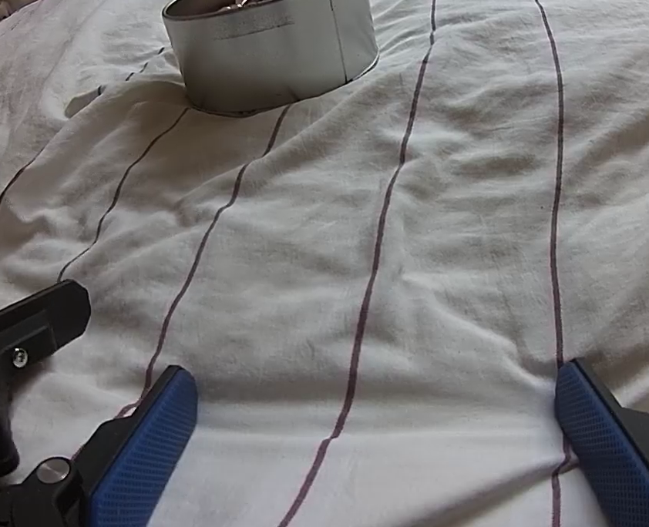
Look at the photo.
Q1. Depth of the point at (620,299) from the viewer? Report lengths in millimeters.
A1. Approximately 106 millimetres.

Q2. i need the depth for the point at (48,47)
Report lengths in millimeters.
A2. Roughly 273 millimetres.

Q3. Please report the distance between the lens and the point at (453,322). Report lengths in millimeters.
A3. 116 millimetres or so.

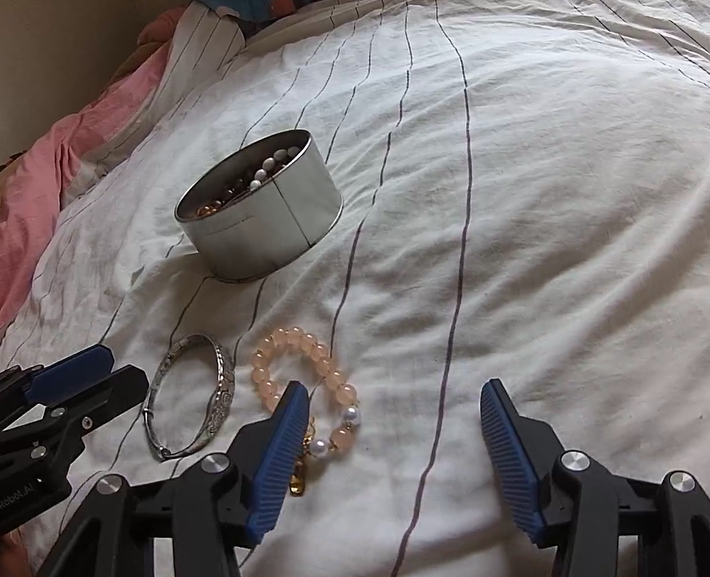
Q4. Depth of the point at (490,504) from the viewer? Report lengths in millimeters.
A4. Approximately 96 millimetres.

Q5. i need the depth for the point at (464,221)
Report lengths in millimeters.
A5. Roughly 167 millimetres.

Q6. Please report the distance between the lens and the round metal tin @ (269,228). Report lengths in millimeters.
A6. 195 millimetres or so.

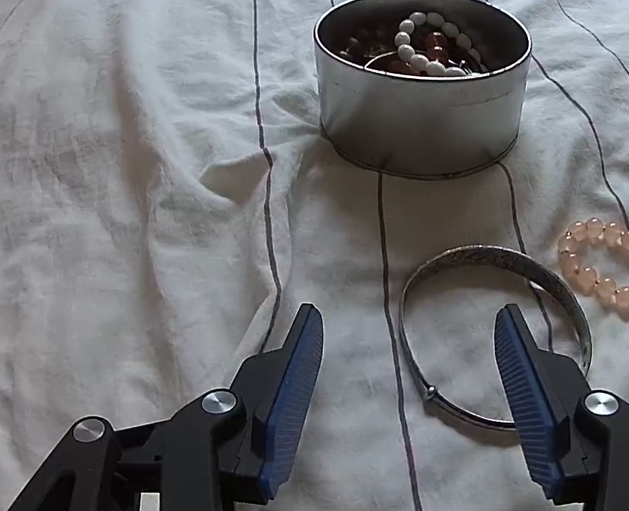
Q7. Depth of the round metal tin @ (423,119) from the viewer? Report lengths in millimeters.
A7. Approximately 162 millimetres.

Q8. i need the depth for the point at (128,166)
Report lengths in millimeters.
A8. Roughly 173 millimetres.

Q9. Please report the distance between the lens and the point at (315,188). Report lengths in millimeters.
A9. 175 millimetres or so.

